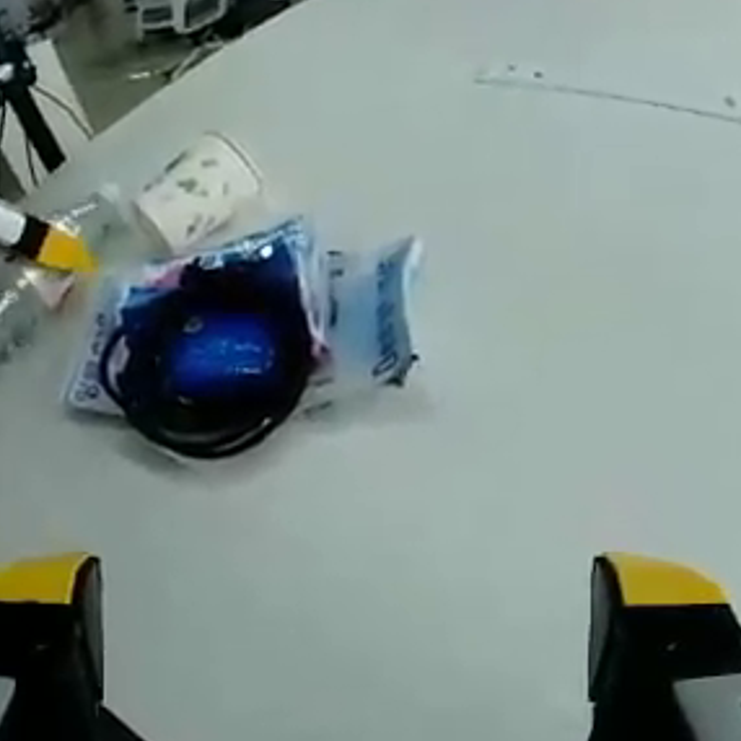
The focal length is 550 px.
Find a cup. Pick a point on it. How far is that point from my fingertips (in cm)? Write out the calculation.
Where the fingertips would meet: at (374, 543), depth ≈ 12.8 cm
Cup: at (211, 180), depth ≈ 36.2 cm
Forward = object depth - fingertip depth = 36.2 - 12.8 = 23.4 cm
Right of the fingertips ≈ -9.2 cm
Down from the fingertips ≈ -15.1 cm
Straight-line distance = √(forward² + right² + down²) = √(23.4² + (-9.2)² + (-15.1)²) = 29.3 cm
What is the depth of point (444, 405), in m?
0.25
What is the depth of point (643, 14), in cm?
57.2
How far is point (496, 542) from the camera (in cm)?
20.1
